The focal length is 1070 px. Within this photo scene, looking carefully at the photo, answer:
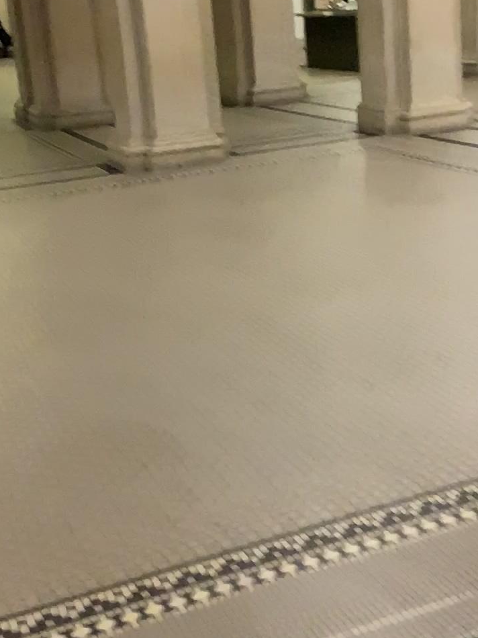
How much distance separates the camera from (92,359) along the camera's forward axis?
4.62m

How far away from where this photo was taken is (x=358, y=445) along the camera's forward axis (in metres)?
3.61

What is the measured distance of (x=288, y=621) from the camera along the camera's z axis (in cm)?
267

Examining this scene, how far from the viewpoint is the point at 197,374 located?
4354mm

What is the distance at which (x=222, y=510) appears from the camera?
3260 mm

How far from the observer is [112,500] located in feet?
11.1

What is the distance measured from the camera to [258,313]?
500 centimetres

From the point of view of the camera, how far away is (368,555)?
2928 millimetres

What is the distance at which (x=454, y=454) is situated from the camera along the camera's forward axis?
3468 mm
